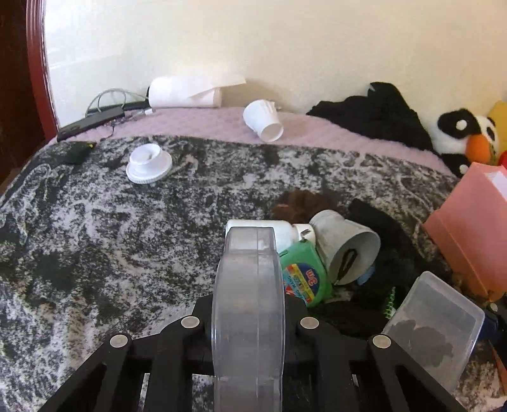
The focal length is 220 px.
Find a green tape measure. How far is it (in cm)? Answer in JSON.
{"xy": [304, 273], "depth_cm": 16.7}
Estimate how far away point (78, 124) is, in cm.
36.2
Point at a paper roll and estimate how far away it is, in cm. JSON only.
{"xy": [184, 92], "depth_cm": 40.3}
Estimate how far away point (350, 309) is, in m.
0.150
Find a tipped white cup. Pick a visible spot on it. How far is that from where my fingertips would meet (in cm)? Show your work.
Where the fingertips would meet: at (251, 271), depth ≈ 13.1 cm
Tipped white cup: at (263, 120), depth ≈ 33.9 cm
Ahead = object depth − fingertip depth = 33.9 − 13.1 = 20.8 cm
Right of the fingertips ≈ 2.0 cm
Down from the fingertips ≈ -18.3 cm
Total distance = √(ahead² + right² + down²) = √(20.8² + 2.0² + (-18.3)²) = 27.8 cm
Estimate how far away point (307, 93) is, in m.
0.496
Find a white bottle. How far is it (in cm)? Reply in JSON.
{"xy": [285, 233], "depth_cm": 19.0}
